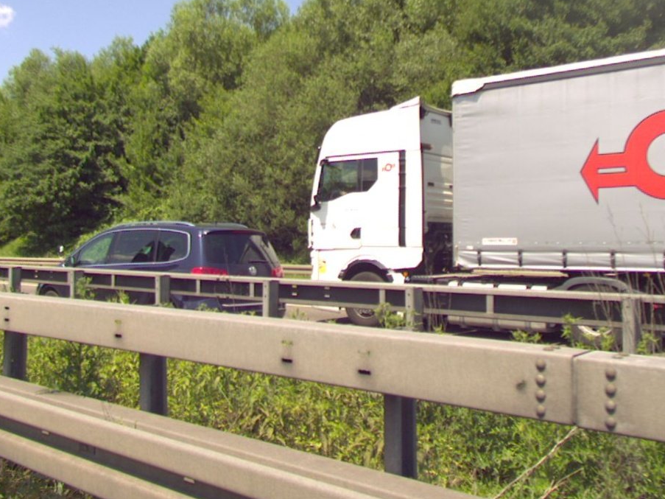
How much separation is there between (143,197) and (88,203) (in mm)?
5092

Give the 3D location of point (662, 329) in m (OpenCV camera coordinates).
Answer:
(1.62, 0.38, 3.74)

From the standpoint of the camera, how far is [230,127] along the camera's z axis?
103 feet

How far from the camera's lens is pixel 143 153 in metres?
38.8

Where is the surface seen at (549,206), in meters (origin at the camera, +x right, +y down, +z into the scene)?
(3.77, -0.74, 13.09)

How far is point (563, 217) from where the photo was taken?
43.3ft

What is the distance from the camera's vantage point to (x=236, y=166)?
107 ft

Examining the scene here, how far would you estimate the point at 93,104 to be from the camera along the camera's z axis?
43.1 meters

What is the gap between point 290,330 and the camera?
855 cm

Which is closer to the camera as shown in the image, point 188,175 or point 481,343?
point 481,343

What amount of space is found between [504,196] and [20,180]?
36738mm

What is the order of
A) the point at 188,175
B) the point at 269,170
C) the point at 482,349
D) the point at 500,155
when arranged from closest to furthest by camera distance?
the point at 482,349, the point at 500,155, the point at 269,170, the point at 188,175

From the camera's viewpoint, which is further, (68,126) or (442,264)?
(68,126)

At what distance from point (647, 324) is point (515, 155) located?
8554 mm

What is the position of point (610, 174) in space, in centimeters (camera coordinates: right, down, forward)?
(379, -100, 1027)

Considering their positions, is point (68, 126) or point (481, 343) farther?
point (68, 126)

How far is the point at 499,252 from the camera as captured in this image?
11324mm

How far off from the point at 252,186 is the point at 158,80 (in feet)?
57.9

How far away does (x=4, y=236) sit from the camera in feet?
162

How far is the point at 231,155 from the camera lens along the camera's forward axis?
3217 centimetres

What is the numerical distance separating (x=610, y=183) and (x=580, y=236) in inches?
31.4

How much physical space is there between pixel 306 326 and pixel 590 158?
483cm

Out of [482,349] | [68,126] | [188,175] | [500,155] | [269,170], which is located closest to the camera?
[482,349]
